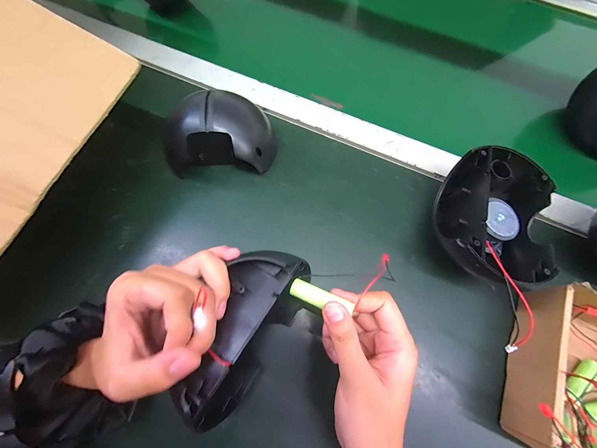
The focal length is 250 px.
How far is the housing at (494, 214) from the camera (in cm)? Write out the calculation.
Edge pixels: (496, 146), (496, 282)
Physical size ≈ 14.1 cm
Apparent size = 282 - 146 = 136 px
Depth = focal length × physical size / apparent size = 250 × 14.1 / 136 = 25.9 cm
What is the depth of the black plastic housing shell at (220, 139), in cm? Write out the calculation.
Edge pixels: (162, 137), (276, 137)
Physical size ≈ 13.1 cm
Apparent size = 276 - 162 = 114 px
Depth = focal length × physical size / apparent size = 250 × 13.1 / 114 = 28.7 cm
